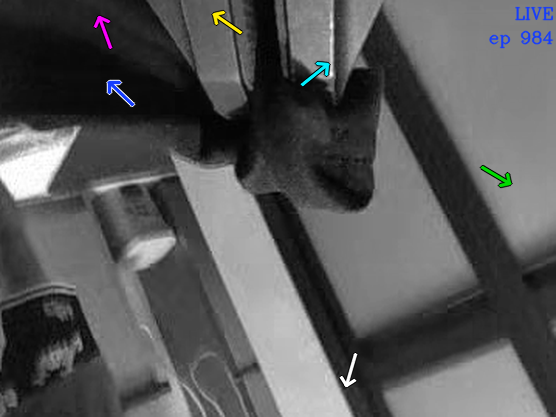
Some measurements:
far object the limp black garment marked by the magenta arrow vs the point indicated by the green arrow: point indicated by the green arrow
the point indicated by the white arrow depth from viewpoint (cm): 108.5
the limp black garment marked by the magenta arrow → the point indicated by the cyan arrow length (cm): 4.2
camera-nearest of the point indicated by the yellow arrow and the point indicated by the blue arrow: point indicated by the yellow arrow
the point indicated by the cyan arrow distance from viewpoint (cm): 8.4
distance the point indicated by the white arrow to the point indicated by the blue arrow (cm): 103.9
